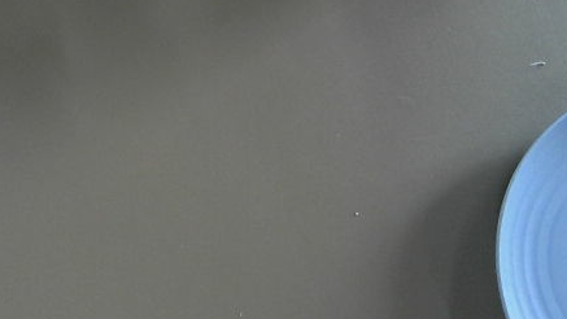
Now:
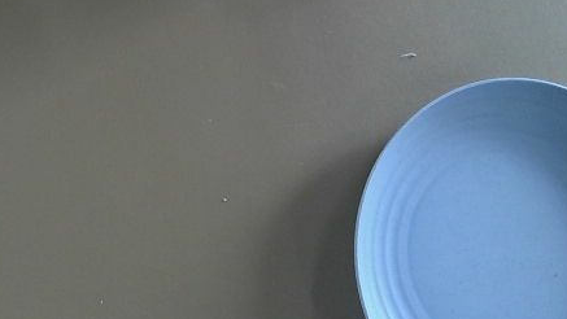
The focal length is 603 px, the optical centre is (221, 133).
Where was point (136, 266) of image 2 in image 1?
[273, 280]
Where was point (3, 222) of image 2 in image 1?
[146, 237]
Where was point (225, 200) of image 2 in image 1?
[357, 214]
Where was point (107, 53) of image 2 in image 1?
[236, 74]
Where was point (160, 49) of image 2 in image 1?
[286, 68]
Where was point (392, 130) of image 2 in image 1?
[524, 140]
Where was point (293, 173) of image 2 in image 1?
[425, 186]
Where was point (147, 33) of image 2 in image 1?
[273, 52]
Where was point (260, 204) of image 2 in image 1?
[392, 217]
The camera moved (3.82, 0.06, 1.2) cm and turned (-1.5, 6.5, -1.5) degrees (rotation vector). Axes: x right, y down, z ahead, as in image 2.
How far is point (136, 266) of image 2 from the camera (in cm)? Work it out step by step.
Match in image 1: (273, 280)
Lens distortion: small
Corrected for the turn = (273, 280) rotated by (1.5, -6.5, 1.5) degrees = (201, 263)
Disparity in x = 201 - 136 = 65 px
Pixels from centre = 201 - 221 = -20 px
Depth = (focal length · move right - pixels from centre · move ahead) / disparity = (603 · 3.82 - (-20) · 1.2) / 65 = (2303.46 - (-24)) / 65 = 2327.46 / 65 = 35.8 cm
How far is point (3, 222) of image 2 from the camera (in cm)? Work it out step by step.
Match in image 1: (146, 237)
Lens distortion: small
Corrected for the turn = (146, 237) rotated by (1.5, -6.5, 1.5) degrees = (73, 220)
Disparity in x = 73 - 3 = 70 px
Pixels from centre = 73 - 221 = -148 px
Depth = (focal length · move right - pixels from centre · move ahead) / disparity = (603 · 3.82 - (-148) · 1.2) / 70 = (2303.46 - (-177.6)) / 70 = 2481.06 / 70 = 35.4 cm
